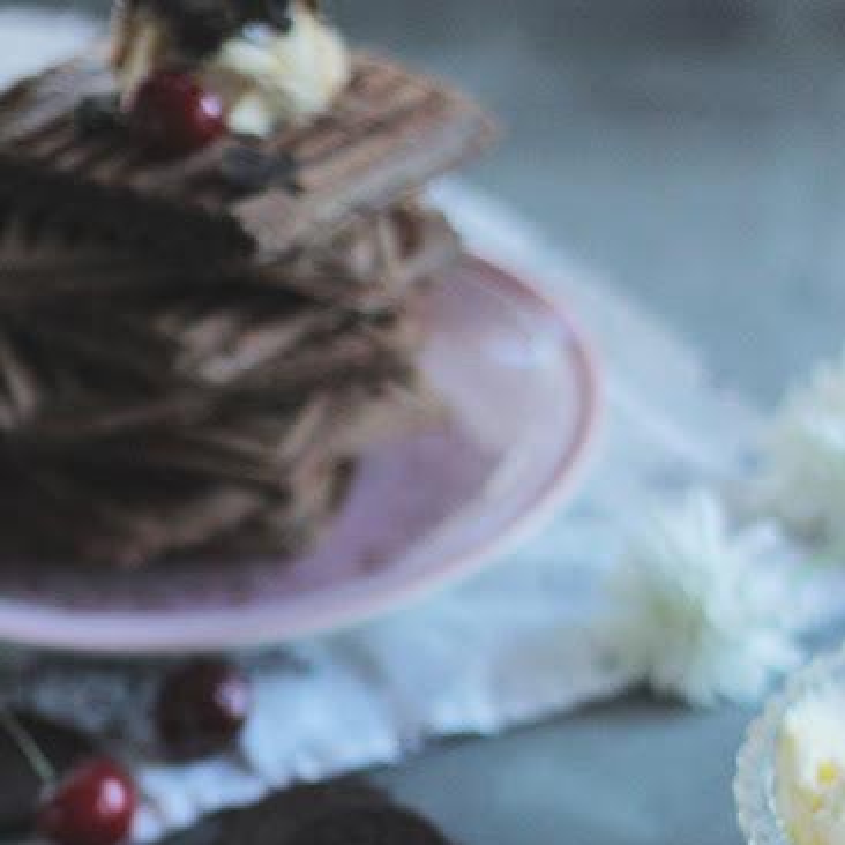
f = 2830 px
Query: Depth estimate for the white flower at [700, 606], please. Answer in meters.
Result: 0.75 meters
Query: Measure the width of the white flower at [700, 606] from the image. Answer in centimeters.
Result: 6 centimeters
